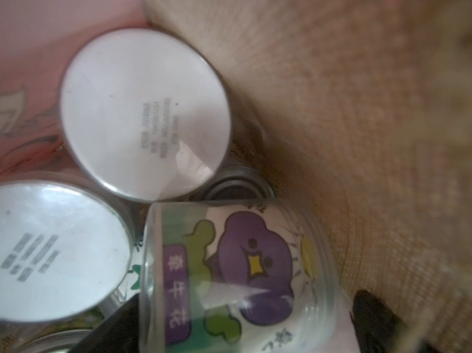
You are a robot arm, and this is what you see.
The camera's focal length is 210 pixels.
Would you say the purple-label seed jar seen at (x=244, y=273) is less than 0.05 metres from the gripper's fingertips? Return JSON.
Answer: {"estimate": true}
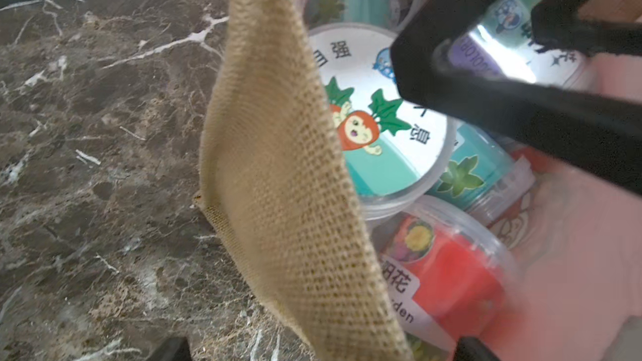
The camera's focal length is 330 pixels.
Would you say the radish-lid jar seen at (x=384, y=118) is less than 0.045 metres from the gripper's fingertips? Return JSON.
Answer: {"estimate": false}
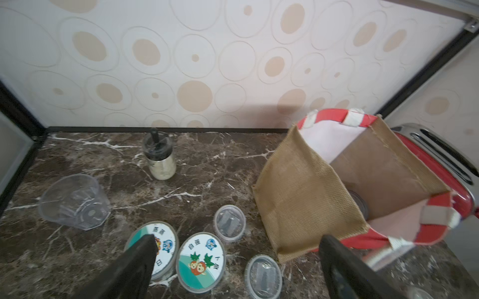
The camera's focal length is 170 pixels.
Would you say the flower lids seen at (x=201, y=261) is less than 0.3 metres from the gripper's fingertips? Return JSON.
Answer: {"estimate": true}
